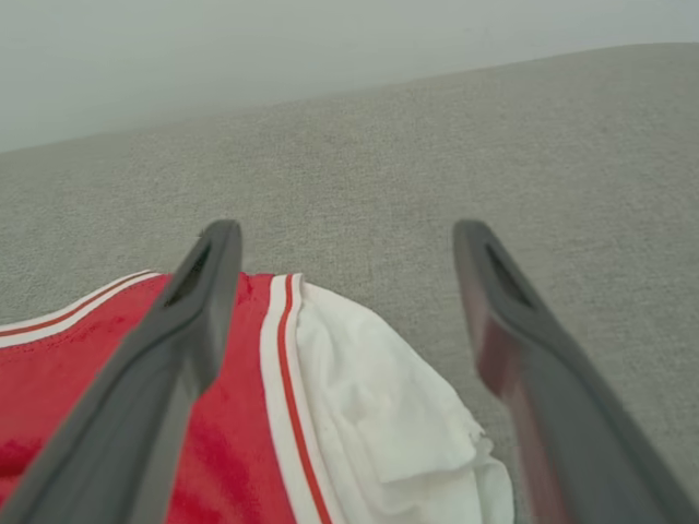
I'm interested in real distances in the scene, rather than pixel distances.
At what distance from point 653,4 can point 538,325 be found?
0.645 m

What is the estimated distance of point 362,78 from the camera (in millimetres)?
622

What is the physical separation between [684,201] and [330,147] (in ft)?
0.728

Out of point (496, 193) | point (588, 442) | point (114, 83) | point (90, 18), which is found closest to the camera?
point (588, 442)

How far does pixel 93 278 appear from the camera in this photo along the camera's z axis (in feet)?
1.045

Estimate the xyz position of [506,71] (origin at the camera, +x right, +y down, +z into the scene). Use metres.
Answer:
(0.132, -0.161, 0.436)

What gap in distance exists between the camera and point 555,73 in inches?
16.35

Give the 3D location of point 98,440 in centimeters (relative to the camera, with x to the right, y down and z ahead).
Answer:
(-3.0, 2.1, 6.5)

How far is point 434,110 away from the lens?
1.298ft

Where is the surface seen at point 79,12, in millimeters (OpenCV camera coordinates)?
(-306, -282, 566)

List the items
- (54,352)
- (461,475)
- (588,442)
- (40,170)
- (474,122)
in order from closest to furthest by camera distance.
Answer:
(588,442)
(461,475)
(54,352)
(474,122)
(40,170)

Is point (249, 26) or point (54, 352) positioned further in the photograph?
point (249, 26)

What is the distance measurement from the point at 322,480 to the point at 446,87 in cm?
32.9

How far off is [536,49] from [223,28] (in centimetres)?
36.3

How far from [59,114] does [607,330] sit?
0.673m

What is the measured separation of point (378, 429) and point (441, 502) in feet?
0.110

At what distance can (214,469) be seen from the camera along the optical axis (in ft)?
0.696

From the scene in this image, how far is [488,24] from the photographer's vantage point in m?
0.579

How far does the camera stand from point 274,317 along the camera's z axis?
0.254 meters

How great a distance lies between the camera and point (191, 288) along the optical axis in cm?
9.0

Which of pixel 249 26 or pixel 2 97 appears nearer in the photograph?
pixel 249 26

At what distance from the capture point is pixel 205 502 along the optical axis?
204 mm

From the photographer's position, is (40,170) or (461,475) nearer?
(461,475)
